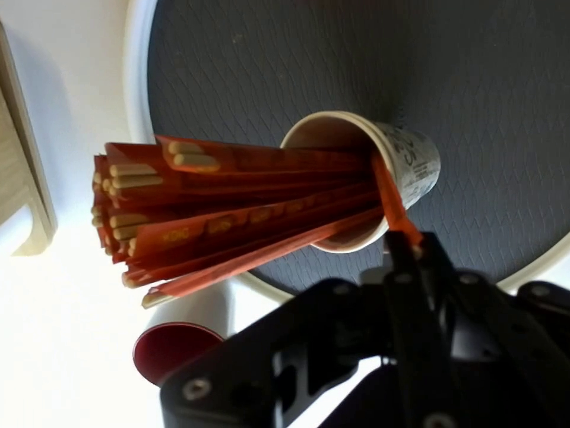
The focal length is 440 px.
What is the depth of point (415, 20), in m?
0.334
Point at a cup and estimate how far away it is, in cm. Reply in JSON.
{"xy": [191, 321], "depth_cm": 34.5}
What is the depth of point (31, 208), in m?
0.383
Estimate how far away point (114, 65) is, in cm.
35.5
